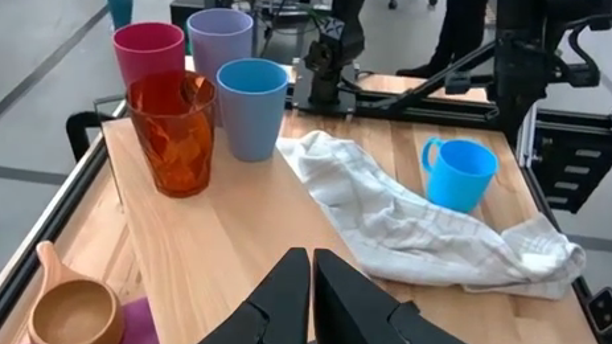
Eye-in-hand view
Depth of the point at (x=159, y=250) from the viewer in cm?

Depth: 40.2 cm.

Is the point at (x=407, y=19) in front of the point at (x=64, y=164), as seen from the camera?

no

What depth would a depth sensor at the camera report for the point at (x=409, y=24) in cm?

Roughly 339.8 cm from the viewpoint.

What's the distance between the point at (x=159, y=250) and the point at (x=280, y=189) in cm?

The distance is about 15.0 cm.

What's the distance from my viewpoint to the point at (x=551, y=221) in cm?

Close to 68.4 cm.

